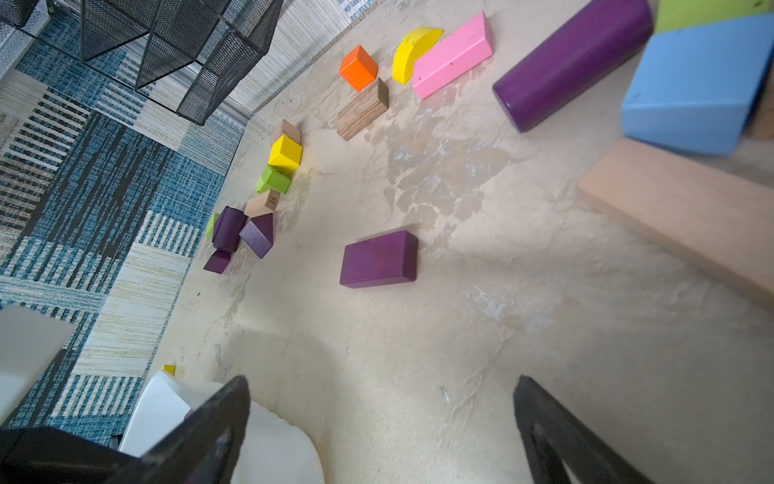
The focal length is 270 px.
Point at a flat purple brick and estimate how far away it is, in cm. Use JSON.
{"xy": [379, 258], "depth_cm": 18.2}
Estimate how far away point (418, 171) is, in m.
0.206
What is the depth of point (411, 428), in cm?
14.5
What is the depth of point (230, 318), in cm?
35.0
